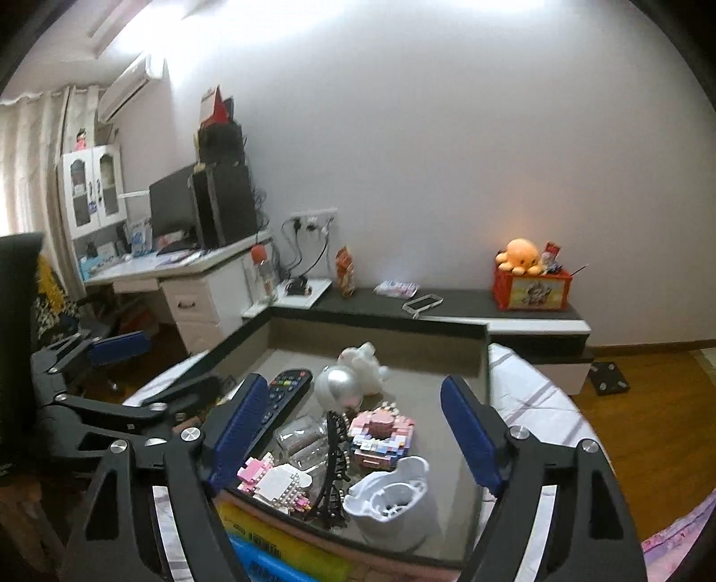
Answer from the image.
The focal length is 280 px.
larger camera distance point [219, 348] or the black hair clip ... point [219, 348]
